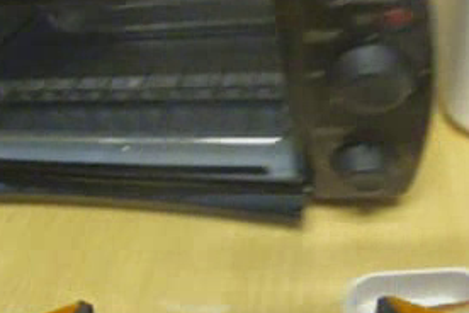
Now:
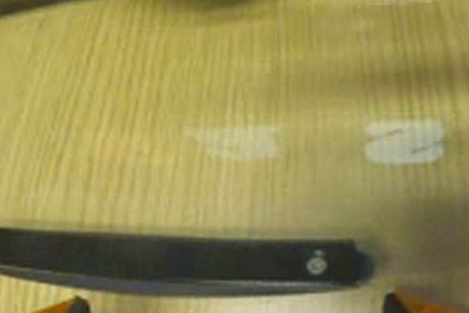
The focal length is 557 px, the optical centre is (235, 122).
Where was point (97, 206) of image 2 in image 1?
out of view
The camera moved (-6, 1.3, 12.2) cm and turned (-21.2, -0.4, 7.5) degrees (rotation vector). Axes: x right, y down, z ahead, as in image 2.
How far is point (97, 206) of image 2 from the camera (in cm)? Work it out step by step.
Match in image 1: out of view, so can't triangulate
Depth by eye ≈ 21.7 cm
